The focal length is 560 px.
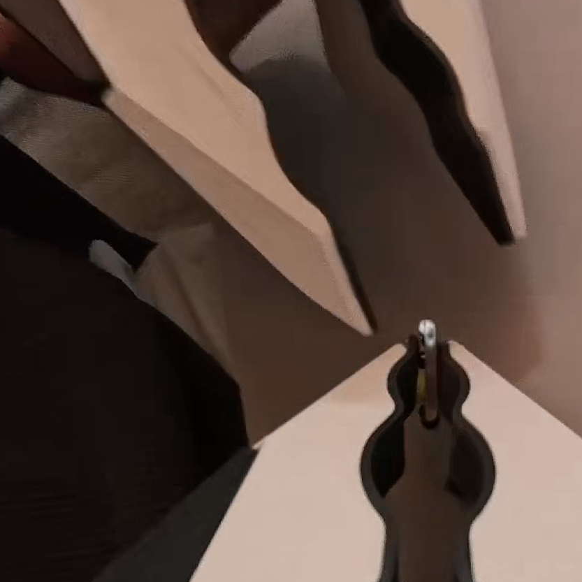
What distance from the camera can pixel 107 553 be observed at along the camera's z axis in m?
0.178

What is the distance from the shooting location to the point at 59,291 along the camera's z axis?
242 mm

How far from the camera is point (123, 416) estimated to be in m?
0.205

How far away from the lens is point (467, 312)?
0.518 ft

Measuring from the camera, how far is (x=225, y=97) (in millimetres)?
116

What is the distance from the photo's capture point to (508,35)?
6.91 inches

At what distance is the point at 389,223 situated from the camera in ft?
0.606
